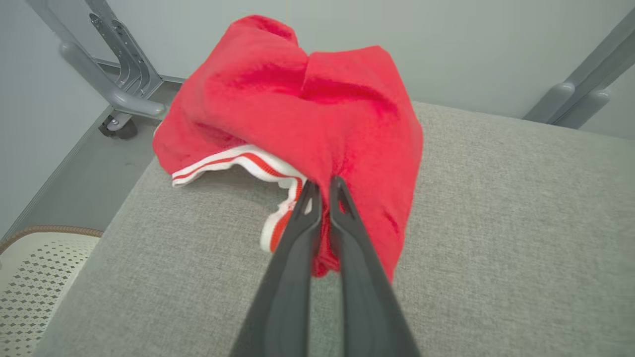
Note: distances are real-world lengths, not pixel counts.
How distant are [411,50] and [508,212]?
1.231 feet

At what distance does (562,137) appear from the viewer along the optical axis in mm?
202

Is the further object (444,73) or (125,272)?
(444,73)

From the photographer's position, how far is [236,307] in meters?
0.139

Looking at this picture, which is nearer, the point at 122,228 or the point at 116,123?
the point at 122,228

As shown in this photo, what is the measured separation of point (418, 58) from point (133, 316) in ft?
1.712

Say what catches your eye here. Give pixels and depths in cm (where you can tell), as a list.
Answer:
- perforated white chair seat [35,267]
- grey padded table [495,238]: 15.1 cm
- garment [307,114]: 13.8 cm

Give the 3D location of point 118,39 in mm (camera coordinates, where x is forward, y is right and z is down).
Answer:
(589, -501, -330)

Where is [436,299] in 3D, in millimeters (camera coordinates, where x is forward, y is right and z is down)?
(134, 68, 73)

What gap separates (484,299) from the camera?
133 millimetres

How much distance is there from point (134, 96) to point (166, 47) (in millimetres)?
156

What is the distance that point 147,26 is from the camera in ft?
1.821

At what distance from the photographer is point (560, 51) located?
0.368 meters

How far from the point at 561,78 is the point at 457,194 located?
0.441 meters

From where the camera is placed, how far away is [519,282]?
136mm

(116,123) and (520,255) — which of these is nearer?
(520,255)

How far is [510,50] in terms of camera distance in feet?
1.281

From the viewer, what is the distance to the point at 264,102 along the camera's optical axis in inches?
5.52
